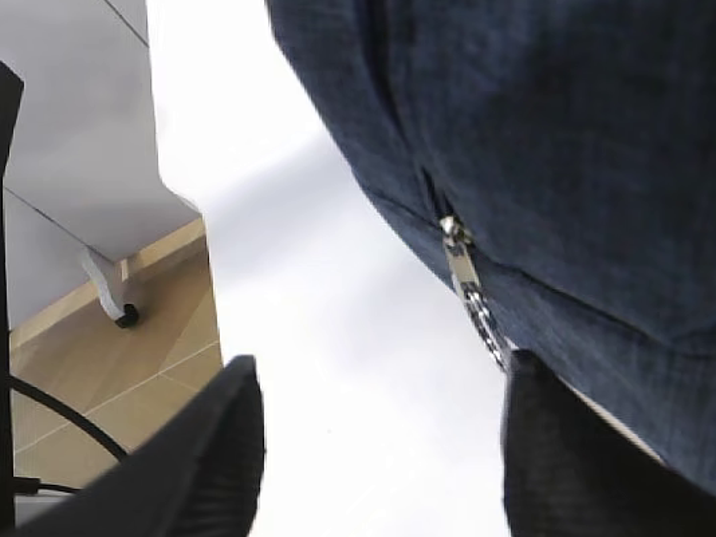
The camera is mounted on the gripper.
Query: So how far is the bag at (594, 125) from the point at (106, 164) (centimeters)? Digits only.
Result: 138.2
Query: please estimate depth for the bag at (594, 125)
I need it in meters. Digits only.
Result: 0.073
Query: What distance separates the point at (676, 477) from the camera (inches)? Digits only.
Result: 3.1
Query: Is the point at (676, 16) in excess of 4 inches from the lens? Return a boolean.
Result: False
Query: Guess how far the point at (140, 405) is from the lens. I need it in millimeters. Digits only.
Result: 1336
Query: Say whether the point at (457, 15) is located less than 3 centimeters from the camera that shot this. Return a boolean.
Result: False
